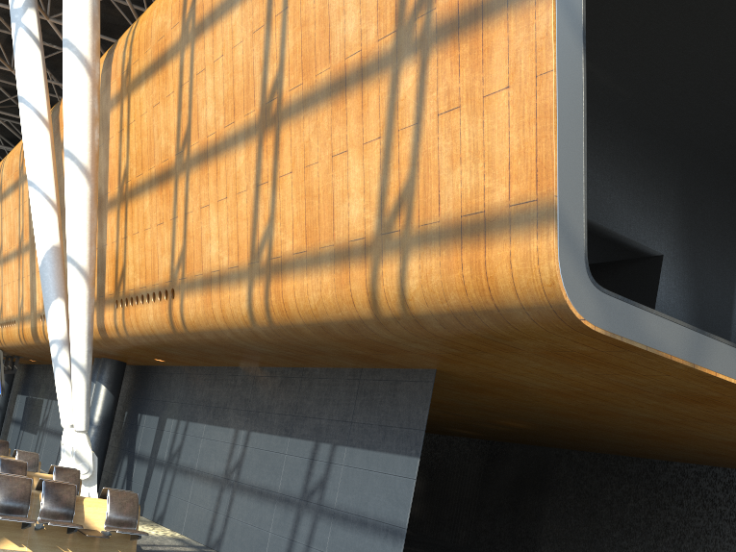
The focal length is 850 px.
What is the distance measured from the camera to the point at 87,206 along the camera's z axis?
14697 millimetres

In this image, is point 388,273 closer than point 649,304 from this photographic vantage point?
Yes

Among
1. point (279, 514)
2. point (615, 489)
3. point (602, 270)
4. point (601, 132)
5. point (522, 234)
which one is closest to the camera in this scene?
point (522, 234)

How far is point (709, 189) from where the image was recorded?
1641 centimetres

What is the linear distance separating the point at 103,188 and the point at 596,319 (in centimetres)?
1117

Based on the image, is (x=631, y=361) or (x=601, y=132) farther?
(x=601, y=132)

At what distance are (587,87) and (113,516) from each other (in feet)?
32.2

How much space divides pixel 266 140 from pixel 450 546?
16.3m

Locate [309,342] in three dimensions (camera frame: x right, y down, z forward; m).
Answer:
(-0.67, 0.77, 9.77)

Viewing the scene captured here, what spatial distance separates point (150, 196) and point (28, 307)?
353 inches

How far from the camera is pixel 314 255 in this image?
882 centimetres

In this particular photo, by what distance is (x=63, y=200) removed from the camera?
17.5 meters

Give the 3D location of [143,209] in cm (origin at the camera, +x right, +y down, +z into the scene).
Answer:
(-341, -99, 1339)

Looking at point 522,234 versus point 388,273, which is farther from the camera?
point 388,273

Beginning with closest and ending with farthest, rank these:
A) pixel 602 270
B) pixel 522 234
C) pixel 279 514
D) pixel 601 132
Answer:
pixel 522 234 → pixel 279 514 → pixel 601 132 → pixel 602 270

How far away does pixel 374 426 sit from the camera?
10513 millimetres

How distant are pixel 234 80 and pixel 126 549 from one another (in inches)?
240

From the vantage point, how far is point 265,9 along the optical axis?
9.90 metres

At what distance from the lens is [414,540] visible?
22596 millimetres

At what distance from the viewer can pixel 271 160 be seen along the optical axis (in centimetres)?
969

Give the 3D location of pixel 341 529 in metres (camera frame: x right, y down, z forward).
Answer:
(-0.35, 3.20, 10.48)

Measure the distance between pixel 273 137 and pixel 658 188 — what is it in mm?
8678

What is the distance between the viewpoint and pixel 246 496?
1291cm
